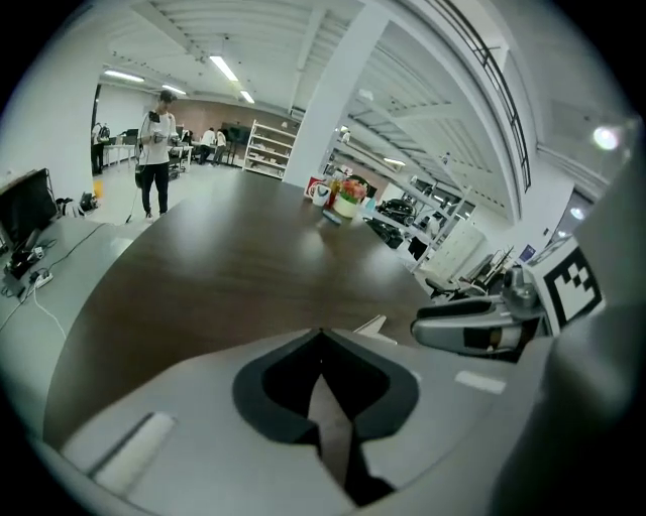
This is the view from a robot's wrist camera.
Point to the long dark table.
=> (233, 273)
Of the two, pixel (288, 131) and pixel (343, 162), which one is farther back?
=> pixel (343, 162)
